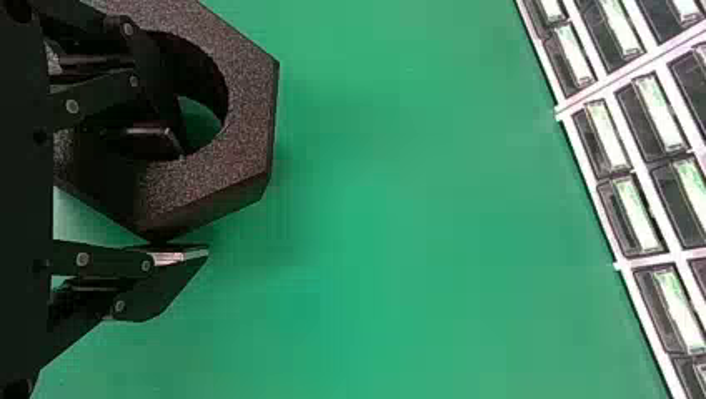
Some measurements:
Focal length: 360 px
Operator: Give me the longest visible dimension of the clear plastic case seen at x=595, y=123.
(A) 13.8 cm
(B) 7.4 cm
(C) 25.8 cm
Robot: B
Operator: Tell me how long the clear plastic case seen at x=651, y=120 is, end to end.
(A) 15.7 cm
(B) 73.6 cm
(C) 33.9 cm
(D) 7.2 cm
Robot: D
